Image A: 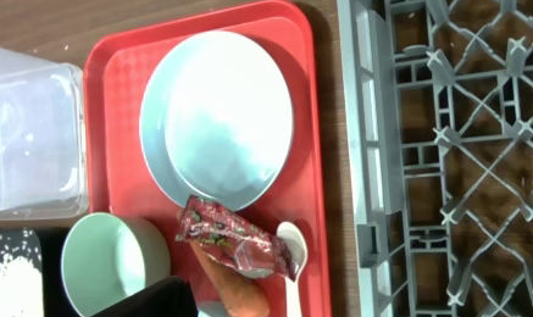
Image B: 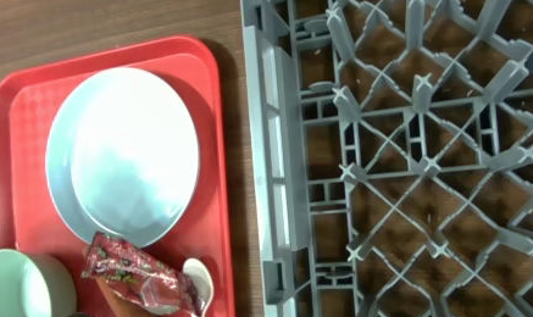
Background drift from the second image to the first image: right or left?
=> right
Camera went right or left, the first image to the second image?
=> right
